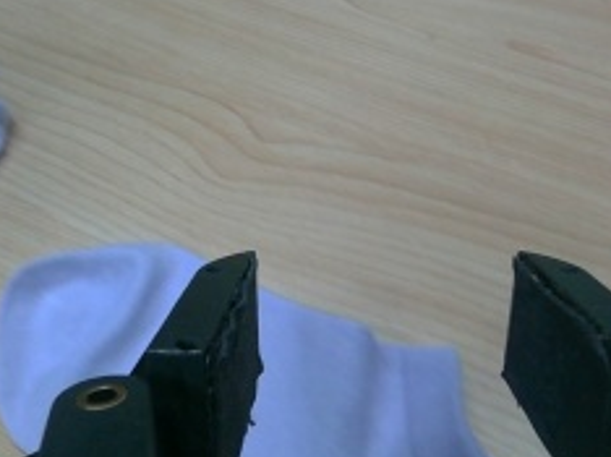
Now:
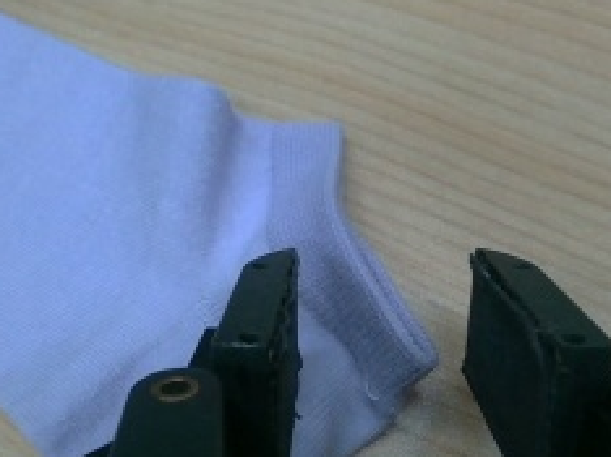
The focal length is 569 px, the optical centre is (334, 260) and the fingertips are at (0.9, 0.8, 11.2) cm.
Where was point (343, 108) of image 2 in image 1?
[453, 332]
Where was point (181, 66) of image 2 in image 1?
[322, 294]
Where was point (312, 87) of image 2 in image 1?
[426, 313]
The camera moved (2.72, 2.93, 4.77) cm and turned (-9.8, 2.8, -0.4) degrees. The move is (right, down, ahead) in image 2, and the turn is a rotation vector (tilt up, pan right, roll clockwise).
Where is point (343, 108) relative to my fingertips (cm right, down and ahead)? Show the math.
In image 1: (453, 332)
Lens distortion: small
With the camera's turn undone = (453, 332) rotated by (9.8, -2.8, 0.4) degrees = (423, 235)
Parallax in y = 235 - 108 = 127 px
Pixels from centre = 235 - 260 = -25 px
Depth = (focal length * move down - pixels from centre * move ahead) / parallax = (569 * 2.93 - (-25) * 4.77) / 127 = (1667.17 - (-119.25)) / 127 = 1786.42 / 127 = 14.1 cm
Right of the camera = (x - centre x) * depth / focal length = (343 - 334) * 14.1 / 569 = 0.2 cm
Down from the camera = (y - centre y) * depth / focal length = (108 - 260) * 14.1 / 569 = -3.8 cm
Offset = (right, down, depth) - fingertips = (0.2, -3.8, 14.1) - (0.9, 0.8, 11.2) = (-0.7, -4.6, 2.9) cm
Between the fingers? no
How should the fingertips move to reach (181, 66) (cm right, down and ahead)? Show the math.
In image 1: (322, 294)
Lens distortion: small
With the camera's turn undone = (322, 294) rotated by (9.8, -2.8, 0.4) degrees = (294, 196)
Parallax in y = 196 - 66 = 130 px
Pixels from centre = 196 - 260 = -64 px
Depth = (focal length * move down - pixels from centre * move ahead) / parallax = (569 * 2.93 - (-64) * 4.77) / 130 = (1667.17 - (-305.28)) / 130 = 1972.45 / 130 = 15.2 cm
Right of the camera = (x - centre x) * depth / focal length = (181 - 334) * 15.2 / 569 = -4.1 cm
Down from the camera = (y - centre y) * depth / focal length = (66 - 260) * 15.2 / 569 = -5.2 cm
Offset = (right, down, depth) - fingertips = (-4.1, -5.2, 15.2) - (0.9, 0.8, 11.2) = (-5.0, -6.0, 4.0) cm
Between the fingers? no
